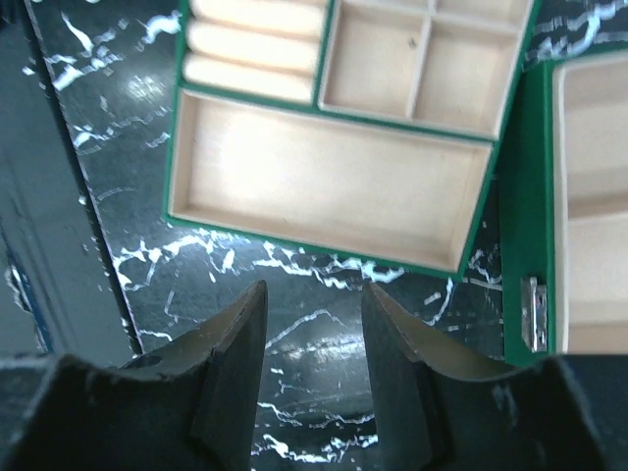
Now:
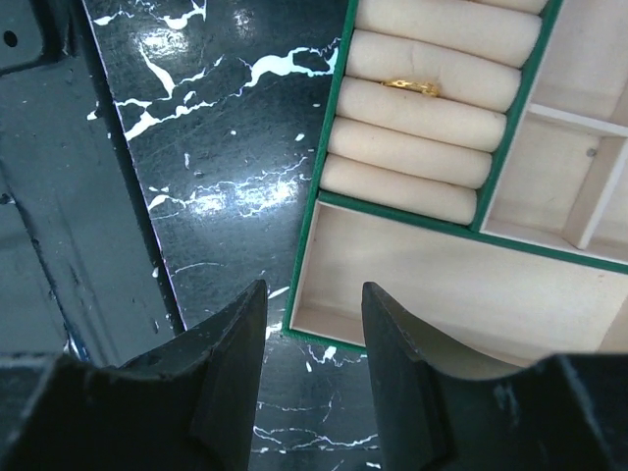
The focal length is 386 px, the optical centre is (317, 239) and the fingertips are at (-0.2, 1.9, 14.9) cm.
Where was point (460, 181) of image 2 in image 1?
[298, 66]
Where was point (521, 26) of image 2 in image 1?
out of view
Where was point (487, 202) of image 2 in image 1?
[320, 81]
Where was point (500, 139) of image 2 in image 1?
[323, 28]
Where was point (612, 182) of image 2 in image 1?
[419, 56]
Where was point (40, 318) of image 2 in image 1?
out of view
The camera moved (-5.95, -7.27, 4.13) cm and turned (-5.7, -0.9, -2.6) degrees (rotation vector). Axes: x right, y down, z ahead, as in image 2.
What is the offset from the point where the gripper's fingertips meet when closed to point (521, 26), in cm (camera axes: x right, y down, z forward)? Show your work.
In image 1: out of view, so can't triangulate
Estimated depth ~ 13.2 cm
Right of the camera ~ 7.1 cm
Down from the camera ~ -7.4 cm
From the fingertips = (right, down, depth) - fingertips = (7.1, -7.4, 13.2) - (-0.2, 1.9, 14.9) = (7.3, -9.3, -1.7) cm
Between the fingers? no
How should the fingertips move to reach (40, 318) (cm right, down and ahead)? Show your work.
In image 1: out of view, so can't triangulate
Estimated depth ~ 21.4 cm
Right of the camera ~ -15.6 cm
Down from the camera ~ 4.4 cm
From the fingertips = (right, down, depth) - fingertips = (-15.6, 4.4, 21.4) - (-0.2, 1.9, 14.9) = (-15.4, 2.5, 6.5) cm
Between the fingers? no
